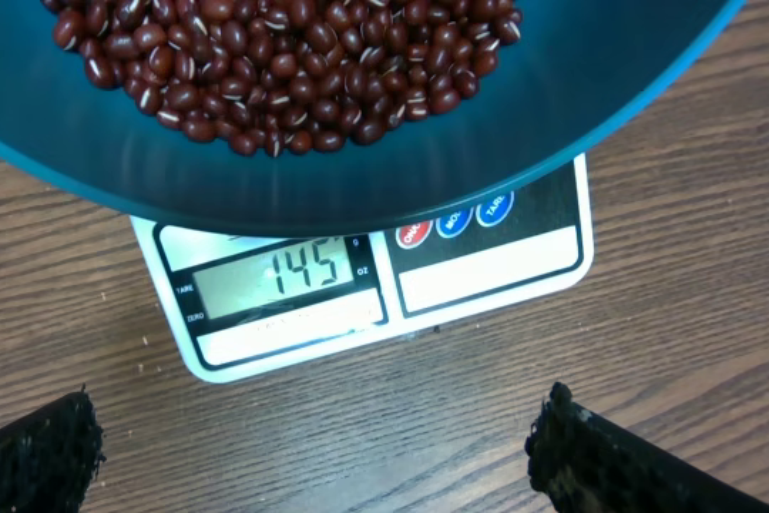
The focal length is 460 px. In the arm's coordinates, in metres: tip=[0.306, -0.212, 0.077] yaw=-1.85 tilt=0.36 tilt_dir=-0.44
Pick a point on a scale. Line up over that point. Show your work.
Scale: pixel (275, 301)
Spot straight below the gripper: (312, 333)
Offset right in the picture ≈ -0.013 m
Offset up in the picture ≈ 0.012 m
Picture right, in the arm's axes = (cos(yaw), sin(yaw)) = (cos(-1.85), sin(-1.85)) = (-0.276, -0.961)
Picture up, in the arm's axes = (-sin(yaw), cos(yaw)) = (0.961, -0.276)
Move = offset right × picture right + offset up × picture up = -0.013 × (-0.276, -0.961) + 0.012 × (0.961, -0.276) = (0.015, 0.009) m
Goal = tip + move = (0.306, -0.212) + (0.015, 0.009) = (0.321, -0.203) m
Distance to move = √(0.015² + 0.009²) = 0.017 m
Lined up already (within 0.02 m)? 0.017 < 0.02, so yes
